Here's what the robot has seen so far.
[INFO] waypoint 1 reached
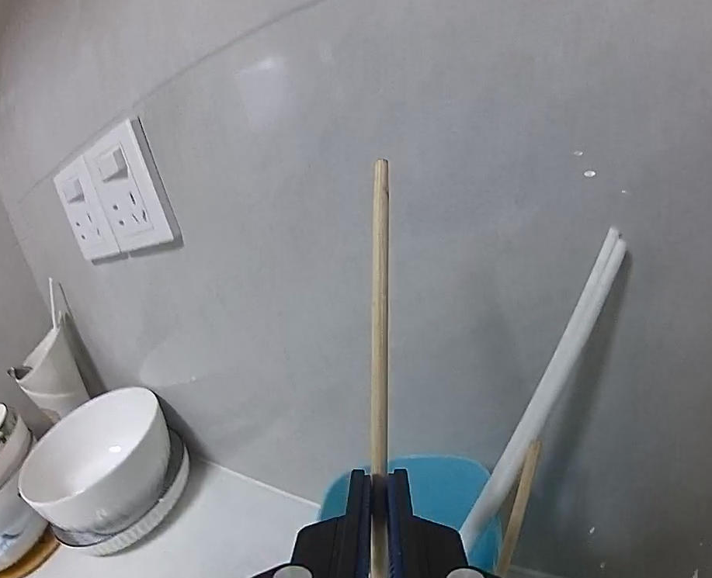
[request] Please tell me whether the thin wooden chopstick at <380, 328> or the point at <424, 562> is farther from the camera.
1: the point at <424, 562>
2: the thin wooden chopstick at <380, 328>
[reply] 2
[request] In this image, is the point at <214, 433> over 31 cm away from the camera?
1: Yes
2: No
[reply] 1
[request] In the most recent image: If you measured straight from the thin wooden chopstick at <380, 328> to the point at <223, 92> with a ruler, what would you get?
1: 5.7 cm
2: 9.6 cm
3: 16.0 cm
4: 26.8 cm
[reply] 3
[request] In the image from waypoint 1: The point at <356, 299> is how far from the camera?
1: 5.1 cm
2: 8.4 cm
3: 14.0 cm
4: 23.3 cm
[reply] 4
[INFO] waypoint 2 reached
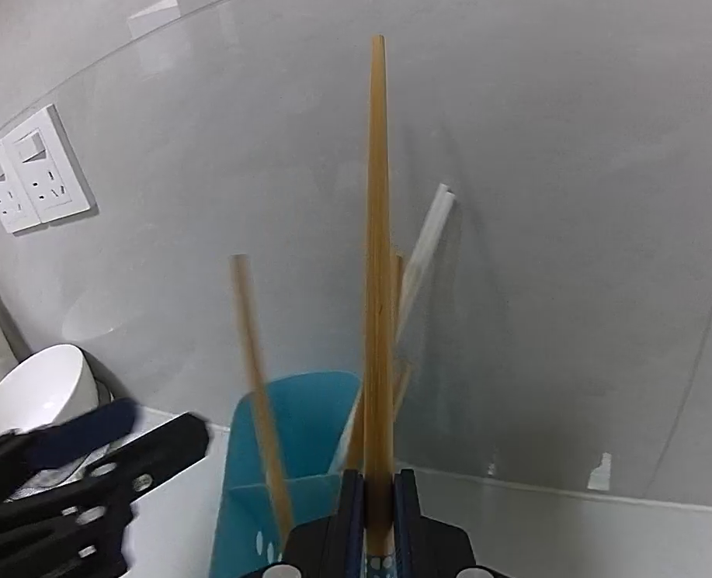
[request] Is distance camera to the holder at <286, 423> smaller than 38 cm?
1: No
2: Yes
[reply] 2
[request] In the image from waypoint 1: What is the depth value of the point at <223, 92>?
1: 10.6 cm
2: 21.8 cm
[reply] 2
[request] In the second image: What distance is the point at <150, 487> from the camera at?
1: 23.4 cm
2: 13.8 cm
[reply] 2
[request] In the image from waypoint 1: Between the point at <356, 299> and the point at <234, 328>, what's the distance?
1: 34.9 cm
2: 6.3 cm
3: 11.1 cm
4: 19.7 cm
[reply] 3
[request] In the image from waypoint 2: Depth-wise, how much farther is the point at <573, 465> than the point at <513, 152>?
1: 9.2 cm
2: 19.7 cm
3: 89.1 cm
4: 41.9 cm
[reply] 1
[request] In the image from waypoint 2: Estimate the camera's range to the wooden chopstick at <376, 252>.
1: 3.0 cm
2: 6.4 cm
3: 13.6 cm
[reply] 3
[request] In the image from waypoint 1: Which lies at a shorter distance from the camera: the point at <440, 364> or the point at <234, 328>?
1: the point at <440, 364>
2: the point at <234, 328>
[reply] 1
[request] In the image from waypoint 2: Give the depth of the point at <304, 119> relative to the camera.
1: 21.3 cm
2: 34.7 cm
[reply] 1
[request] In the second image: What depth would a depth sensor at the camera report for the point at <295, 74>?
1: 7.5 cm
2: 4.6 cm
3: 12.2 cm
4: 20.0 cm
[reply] 4
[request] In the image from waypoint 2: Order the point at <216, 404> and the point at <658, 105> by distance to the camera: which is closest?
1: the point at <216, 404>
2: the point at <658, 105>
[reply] 2
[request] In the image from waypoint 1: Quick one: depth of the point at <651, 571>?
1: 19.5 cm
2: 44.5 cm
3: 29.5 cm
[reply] 1
